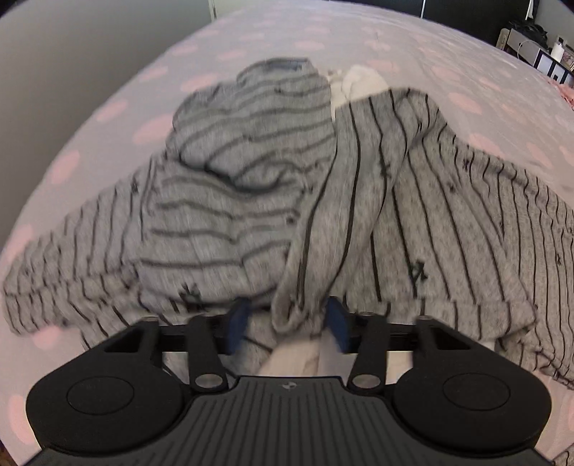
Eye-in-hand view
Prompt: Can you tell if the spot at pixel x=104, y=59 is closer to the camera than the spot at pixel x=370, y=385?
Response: No

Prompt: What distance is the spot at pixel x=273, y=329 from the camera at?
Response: Approximately 16.3 cm.

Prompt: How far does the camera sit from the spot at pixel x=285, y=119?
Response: Somewhere near 25.8 cm.

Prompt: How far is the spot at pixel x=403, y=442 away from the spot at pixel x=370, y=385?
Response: That's roughly 2.0 cm.

